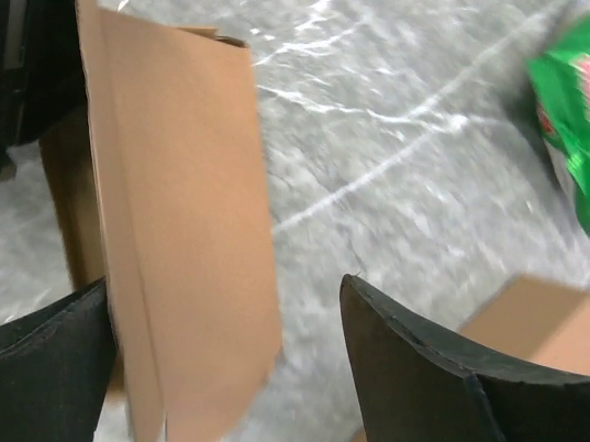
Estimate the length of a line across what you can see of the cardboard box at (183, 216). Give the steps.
Physical size ≈ 12.3 cm
Endpoints: (63, 231), (267, 207)
Size in pixels = √((267 - 63)² + (231 - 207)²) = 205 px
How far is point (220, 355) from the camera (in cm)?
21.3
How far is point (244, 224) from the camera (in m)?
0.23
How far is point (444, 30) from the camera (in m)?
0.33
